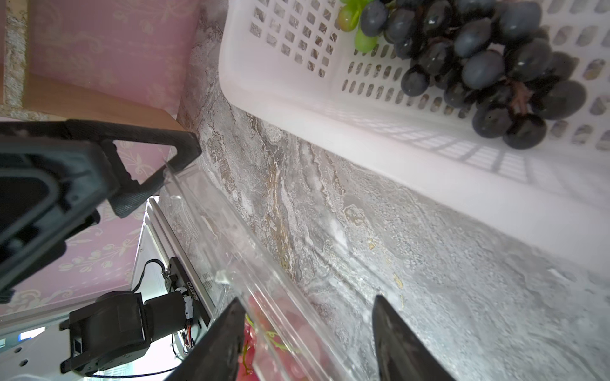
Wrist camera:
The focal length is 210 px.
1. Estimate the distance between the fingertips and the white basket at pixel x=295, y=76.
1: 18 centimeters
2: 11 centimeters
1
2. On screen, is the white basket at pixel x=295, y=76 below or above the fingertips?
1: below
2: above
2
